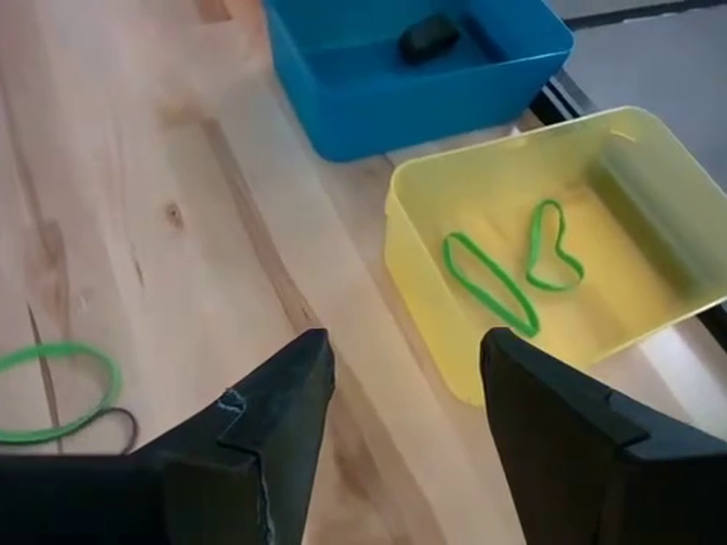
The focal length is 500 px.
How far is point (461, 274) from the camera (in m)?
0.295
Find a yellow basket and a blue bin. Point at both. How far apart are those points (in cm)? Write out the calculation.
Yellow basket: pixel (674, 252), depth ≈ 30.8 cm
Blue bin: pixel (377, 105), depth ≈ 28.8 cm
Offset across the image ≈ 20.6 cm
Depth offset = 30.8 − 28.8 = 2.0 cm
Total distance = √(offset across the image² + depth offset²) = √(20.6² + 2.0²) = 20.7 cm
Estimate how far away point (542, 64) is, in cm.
31.4
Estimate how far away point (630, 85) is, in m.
1.788
